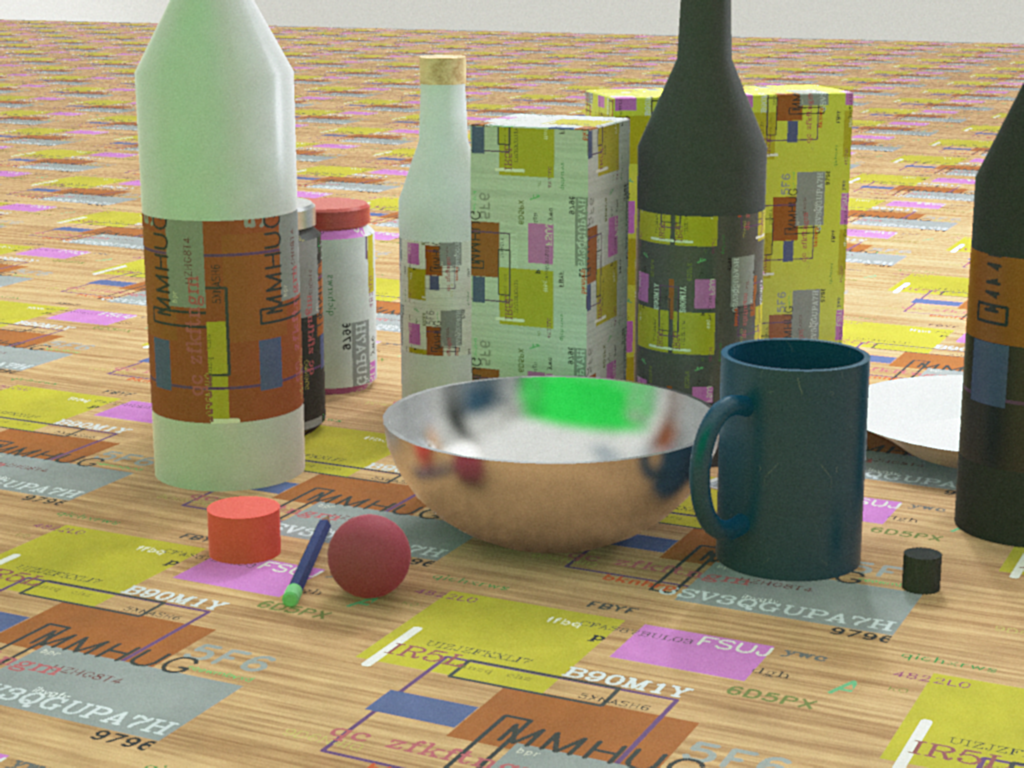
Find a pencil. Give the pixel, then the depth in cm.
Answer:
(306, 563), 88.5 cm

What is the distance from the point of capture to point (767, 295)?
1209 millimetres

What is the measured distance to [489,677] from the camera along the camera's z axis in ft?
2.517

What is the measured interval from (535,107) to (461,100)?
7.161ft

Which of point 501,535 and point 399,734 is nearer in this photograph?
point 399,734

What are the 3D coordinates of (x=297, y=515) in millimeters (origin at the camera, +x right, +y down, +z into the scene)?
(-117, 72, 982)

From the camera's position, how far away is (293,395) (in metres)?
1.039

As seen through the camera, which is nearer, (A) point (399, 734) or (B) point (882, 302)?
(A) point (399, 734)

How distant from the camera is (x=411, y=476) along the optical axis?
0.907 m

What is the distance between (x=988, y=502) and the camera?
36.79 inches

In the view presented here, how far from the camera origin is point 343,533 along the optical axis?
846 millimetres

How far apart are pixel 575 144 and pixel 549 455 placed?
175 mm

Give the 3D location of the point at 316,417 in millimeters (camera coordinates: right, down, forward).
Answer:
(-123, 21, 1138)

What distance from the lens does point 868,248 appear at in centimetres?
181.9

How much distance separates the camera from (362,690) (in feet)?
2.474

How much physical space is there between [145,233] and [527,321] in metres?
0.222

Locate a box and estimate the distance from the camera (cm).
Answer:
(549, 246), 102.5 cm

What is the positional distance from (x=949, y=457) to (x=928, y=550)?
0.191m

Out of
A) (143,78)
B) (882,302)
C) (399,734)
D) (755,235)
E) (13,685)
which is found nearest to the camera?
(399,734)
